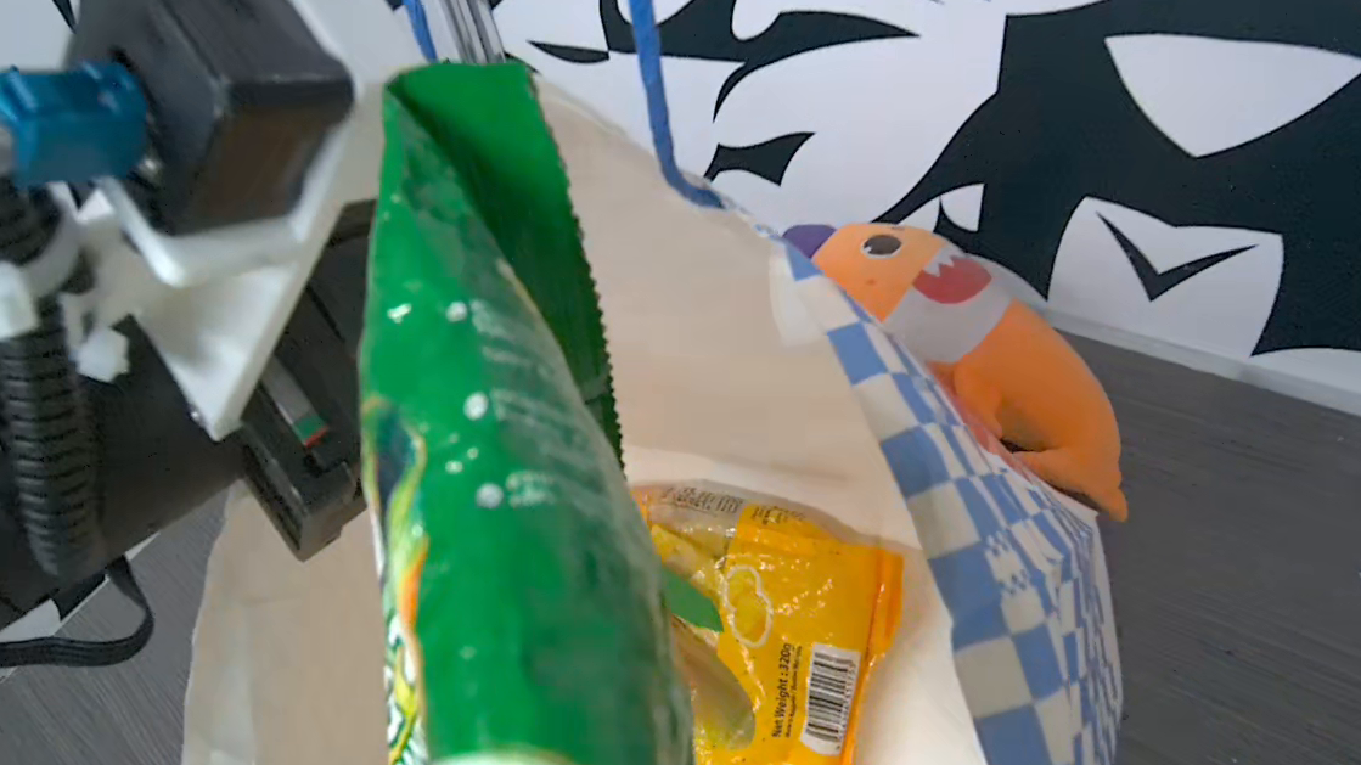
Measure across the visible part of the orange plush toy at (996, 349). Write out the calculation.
True size ≈ 19.0 cm
Edge pixels: (870, 225), (1121, 473)
Size in pixels = √((1121 - 870)² + (473 - 225)²) = 353 px
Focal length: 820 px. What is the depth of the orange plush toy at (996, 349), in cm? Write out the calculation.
Depth = focal length × true size / size in pixels = 820 × 19.0 / 353 = 44.1 cm
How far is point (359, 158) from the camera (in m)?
0.139
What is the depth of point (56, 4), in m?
0.539
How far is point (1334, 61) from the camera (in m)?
0.392
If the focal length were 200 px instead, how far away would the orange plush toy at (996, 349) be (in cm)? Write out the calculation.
Depth = focal length × true size / size in pixels = 200 × 19.0 / 353 = 10.8 cm
